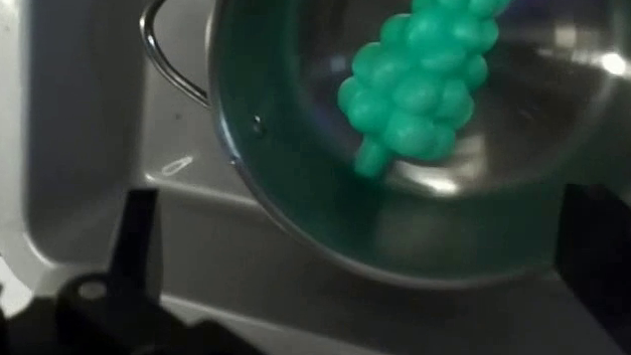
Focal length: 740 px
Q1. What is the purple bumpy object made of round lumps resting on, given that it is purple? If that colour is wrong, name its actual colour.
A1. Green

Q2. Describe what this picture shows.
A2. A shiny metal pot holding a green, bumpy toy shaped like a bunch of grapes sits over a grey sink, with dark gripper parts at the lower edges.

Q3. Who's closer to the camera, point (223, 110) or point (210, 141)?
A3. Point (223, 110).

Q4. The rectangular sink @ (85, 27) is how far from the camera, in centimetres?
A4. Around 25.0 cm.

Q5. Which is closest to the camera between the two-handled steel pot @ (559, 56) and point (132, 63)?
A5. The two-handled steel pot @ (559, 56).

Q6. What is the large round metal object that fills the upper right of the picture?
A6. Pot

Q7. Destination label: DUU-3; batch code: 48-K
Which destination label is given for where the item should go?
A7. DUU-3

